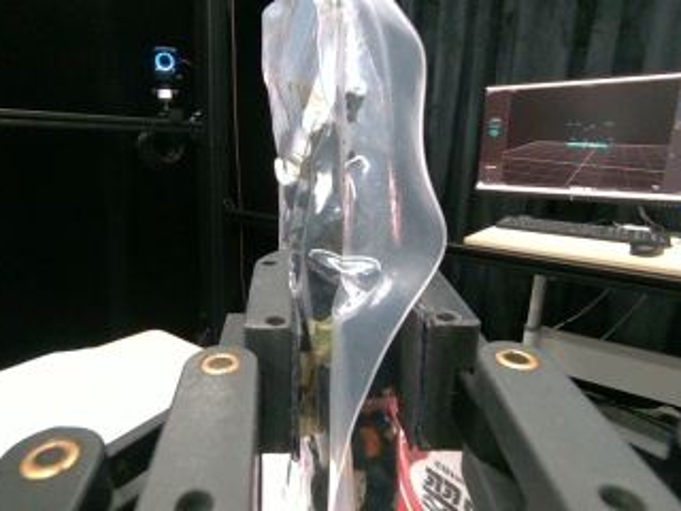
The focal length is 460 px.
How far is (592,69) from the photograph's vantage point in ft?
5.839

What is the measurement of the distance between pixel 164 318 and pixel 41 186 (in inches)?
24.76

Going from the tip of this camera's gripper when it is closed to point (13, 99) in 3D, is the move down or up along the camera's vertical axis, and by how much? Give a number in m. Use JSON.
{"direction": "up", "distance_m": 0.424}

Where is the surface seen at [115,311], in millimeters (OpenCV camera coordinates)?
(-757, 191, 1497)

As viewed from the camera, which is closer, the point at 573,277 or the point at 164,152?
the point at 573,277

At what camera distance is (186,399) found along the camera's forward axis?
0.065m

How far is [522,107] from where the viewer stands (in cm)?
160.3

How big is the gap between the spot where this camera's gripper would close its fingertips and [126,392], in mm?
542

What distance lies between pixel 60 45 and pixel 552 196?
1.580 metres

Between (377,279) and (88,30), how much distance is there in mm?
1569

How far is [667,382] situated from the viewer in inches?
59.00

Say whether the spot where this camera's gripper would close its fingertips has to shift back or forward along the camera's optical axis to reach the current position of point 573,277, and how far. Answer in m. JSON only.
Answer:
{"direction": "forward", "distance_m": 0.960}

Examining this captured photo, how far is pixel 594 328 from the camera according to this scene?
179.3 cm

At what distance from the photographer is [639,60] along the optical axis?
171.1cm

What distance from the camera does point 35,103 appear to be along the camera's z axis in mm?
1196

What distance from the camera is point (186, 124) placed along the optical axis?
1.568 metres

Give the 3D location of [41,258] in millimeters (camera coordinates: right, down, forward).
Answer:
(-877, 10, 1280)

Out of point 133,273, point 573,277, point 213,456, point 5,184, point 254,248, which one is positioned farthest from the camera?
point 254,248

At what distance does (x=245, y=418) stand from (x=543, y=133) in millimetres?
1711

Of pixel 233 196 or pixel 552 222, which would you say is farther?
pixel 233 196

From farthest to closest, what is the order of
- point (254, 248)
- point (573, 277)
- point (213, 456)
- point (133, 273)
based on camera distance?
1. point (254, 248)
2. point (133, 273)
3. point (573, 277)
4. point (213, 456)

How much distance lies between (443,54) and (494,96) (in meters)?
0.466

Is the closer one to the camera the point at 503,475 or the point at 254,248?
the point at 503,475

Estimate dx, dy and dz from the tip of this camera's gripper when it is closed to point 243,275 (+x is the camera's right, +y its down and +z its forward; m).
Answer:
(-0.362, 0.069, 1.592)

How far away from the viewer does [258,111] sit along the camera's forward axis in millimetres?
1625

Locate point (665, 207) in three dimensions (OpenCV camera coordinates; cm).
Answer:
(96.4, -14.3, 146.5)
